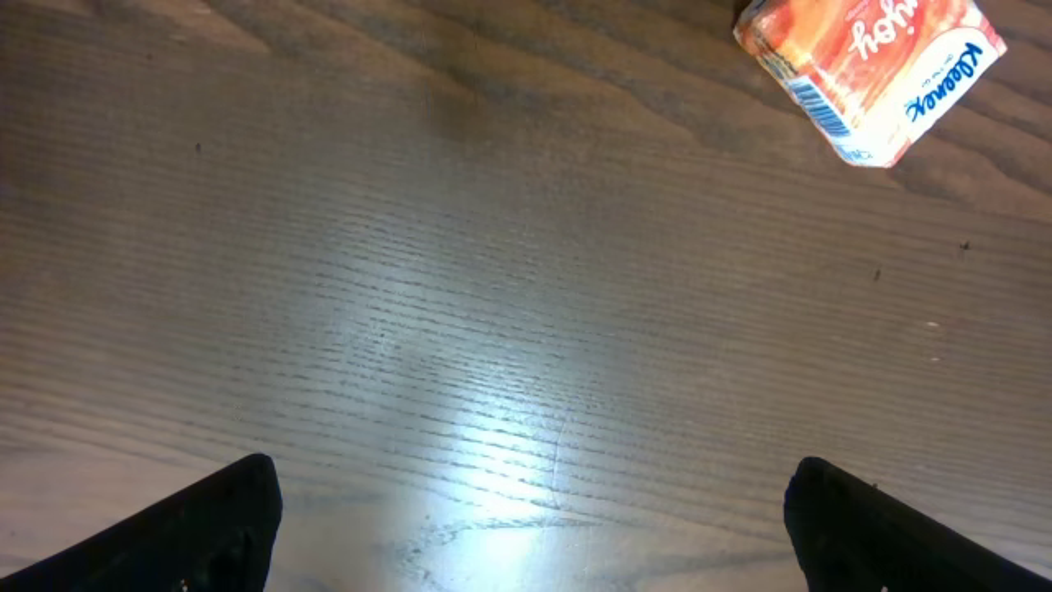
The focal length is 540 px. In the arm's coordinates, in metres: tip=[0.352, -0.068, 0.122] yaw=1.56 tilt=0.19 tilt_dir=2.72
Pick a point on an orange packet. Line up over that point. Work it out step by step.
Orange packet: at (875, 60)
Going straight down, the gripper lands at: (503, 287)
Offset right in the image ≈ 0.122 m
Offset up in the image ≈ 0.086 m
Image right, in the arm's axes = (cos(yaw), sin(yaw)) = (cos(1.56), sin(1.56)) = (0.011, 1.000)
Image up, in the arm's axes = (-sin(yaw), cos(yaw)) = (-1.000, 0.011)
Move = offset right × image right + offset up × image up = 0.122 × (0.011, 1.000) + 0.086 × (-1.000, 0.011) = (-0.085, 0.123) m
Target = tip + move = (0.352, -0.068) + (-0.085, 0.123) = (0.267, 0.055) m
Distance to move = √((-0.085)² + 0.123²) = 0.150 m
Lined up before the move (within 0.02 m)? 0.150 ≥ 0.02, so no
